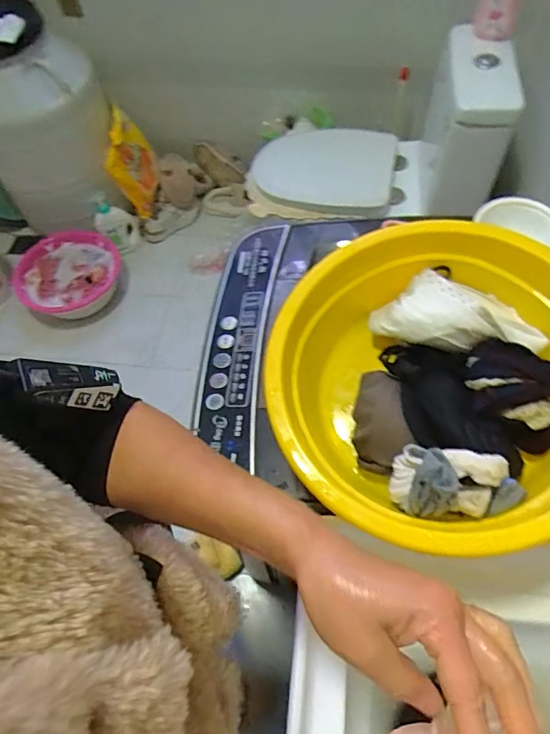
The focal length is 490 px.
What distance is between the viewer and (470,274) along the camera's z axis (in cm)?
58.6

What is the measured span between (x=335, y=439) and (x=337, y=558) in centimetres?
32.2

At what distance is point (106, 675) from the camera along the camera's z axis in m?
0.237

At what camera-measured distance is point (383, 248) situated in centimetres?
59.1

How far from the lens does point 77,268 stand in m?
1.766

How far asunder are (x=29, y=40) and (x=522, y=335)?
141.0cm

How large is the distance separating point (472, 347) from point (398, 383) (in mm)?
91

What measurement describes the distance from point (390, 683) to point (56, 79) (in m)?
1.625

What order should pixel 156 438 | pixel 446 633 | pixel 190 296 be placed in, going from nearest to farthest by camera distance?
pixel 446 633 < pixel 156 438 < pixel 190 296

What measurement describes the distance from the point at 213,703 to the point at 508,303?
20.06 inches

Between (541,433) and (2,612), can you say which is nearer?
(2,612)

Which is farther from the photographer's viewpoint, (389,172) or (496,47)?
(389,172)

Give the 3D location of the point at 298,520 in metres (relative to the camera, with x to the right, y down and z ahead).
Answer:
(0.015, 0.097, 0.313)

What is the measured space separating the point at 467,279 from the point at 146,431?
0.426 meters

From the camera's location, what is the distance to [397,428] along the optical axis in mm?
537

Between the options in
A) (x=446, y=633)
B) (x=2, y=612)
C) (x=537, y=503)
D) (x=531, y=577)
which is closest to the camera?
(x=2, y=612)

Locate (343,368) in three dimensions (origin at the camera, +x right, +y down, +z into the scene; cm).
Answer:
(8.9, 0.1, 64.3)

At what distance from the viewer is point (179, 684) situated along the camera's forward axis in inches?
10.80

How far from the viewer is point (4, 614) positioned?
223 mm

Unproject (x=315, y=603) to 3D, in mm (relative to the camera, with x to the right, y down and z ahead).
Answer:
(23, 136, 283)

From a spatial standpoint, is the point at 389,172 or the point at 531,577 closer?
the point at 531,577

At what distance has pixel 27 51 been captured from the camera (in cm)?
128.5

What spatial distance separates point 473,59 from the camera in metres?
1.124
